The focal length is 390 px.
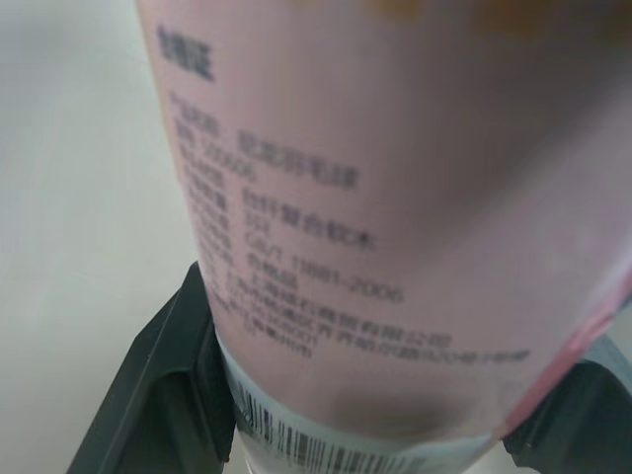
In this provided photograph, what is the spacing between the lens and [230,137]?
0.047m

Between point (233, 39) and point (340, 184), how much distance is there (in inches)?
0.75

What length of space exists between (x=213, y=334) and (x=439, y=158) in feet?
0.141

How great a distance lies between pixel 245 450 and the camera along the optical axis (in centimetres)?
7.6

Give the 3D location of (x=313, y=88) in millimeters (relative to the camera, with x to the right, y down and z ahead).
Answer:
(0, -15, 40)

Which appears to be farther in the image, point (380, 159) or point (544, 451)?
point (544, 451)

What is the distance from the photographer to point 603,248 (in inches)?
1.88

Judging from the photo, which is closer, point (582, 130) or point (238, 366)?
point (582, 130)

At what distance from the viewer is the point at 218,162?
0.162 ft

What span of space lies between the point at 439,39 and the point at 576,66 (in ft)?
0.045

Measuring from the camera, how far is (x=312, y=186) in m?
0.045

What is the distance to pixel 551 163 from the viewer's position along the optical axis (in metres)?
0.042

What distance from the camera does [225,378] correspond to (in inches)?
2.52

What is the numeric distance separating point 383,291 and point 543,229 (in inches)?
0.81

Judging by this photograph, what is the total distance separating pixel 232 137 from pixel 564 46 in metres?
0.035

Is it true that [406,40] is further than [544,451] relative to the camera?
No

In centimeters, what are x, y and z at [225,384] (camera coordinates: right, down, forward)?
(-1.5, 2.5, 6.4)

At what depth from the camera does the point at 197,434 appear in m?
0.060

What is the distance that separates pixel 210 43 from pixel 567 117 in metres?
0.038

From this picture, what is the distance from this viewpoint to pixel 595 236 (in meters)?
0.047

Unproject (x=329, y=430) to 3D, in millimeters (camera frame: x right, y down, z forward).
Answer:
(2, 28, 56)
